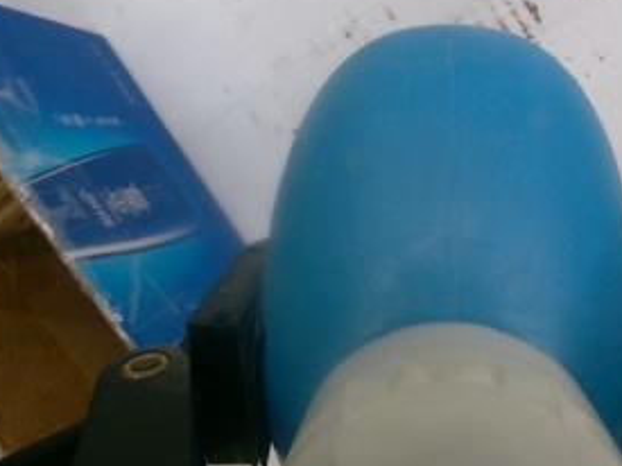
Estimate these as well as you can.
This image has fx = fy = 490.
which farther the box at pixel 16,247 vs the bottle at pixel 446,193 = The box
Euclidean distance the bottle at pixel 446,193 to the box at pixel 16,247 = 32.6 cm
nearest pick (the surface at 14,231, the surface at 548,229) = The surface at 548,229
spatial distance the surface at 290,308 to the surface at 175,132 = 32.4 cm
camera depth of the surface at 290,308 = 7.8 cm
